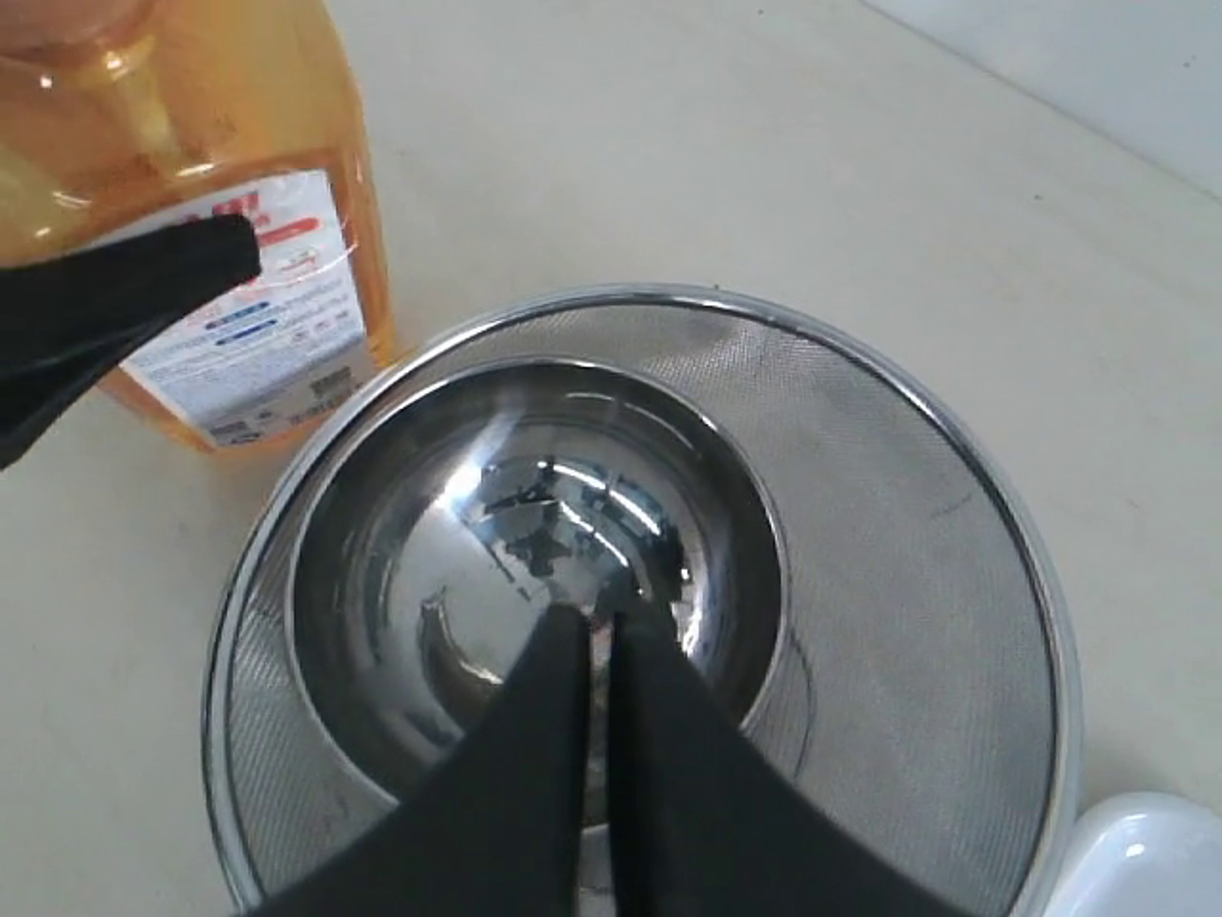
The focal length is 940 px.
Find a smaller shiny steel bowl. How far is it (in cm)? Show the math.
Position in the image: (527, 486)
Opposite edges: (296, 553), (782, 621)
Size in pixels = sqrt((782 - 296)^2 + (621 - 553)^2) = 491 px
True size: about 13.8 cm
Distance from the camera = focal length * true size / size in pixels = 940 * 13.8 / 491 = 26.4 cm
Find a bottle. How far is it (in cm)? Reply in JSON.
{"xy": [155, 113], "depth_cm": 17.5}
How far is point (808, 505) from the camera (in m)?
0.308
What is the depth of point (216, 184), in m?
0.189
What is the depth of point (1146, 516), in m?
0.340
